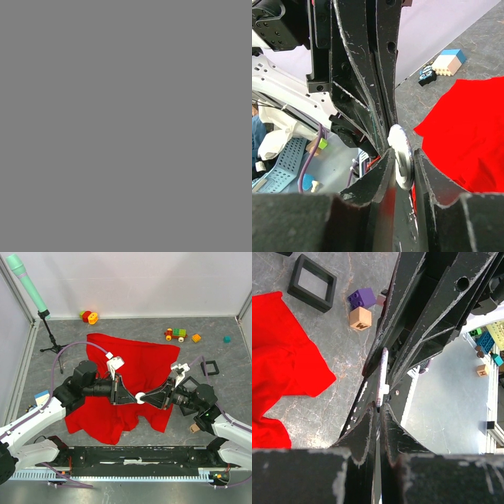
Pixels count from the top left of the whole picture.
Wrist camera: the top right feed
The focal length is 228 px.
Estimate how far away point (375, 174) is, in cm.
9.7
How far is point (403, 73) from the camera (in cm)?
77.0
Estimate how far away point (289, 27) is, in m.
0.248
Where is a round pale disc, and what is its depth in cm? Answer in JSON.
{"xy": [400, 149], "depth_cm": 14.0}
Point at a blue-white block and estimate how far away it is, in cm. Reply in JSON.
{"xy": [449, 61], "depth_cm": 55.0}
